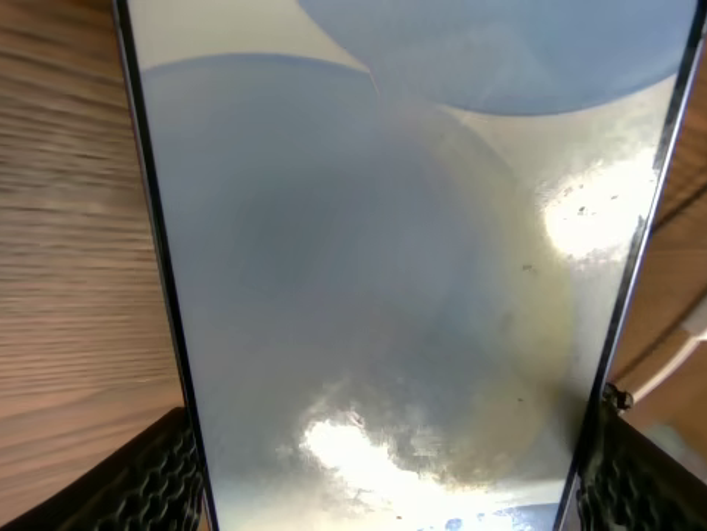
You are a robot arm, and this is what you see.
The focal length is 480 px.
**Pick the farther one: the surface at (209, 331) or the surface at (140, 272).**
the surface at (140, 272)

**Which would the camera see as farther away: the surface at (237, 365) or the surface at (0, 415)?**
the surface at (0, 415)

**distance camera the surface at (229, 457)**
9.1 centimeters

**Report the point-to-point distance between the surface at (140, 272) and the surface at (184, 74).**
10.2 centimeters

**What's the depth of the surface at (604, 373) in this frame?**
8.3 centimeters

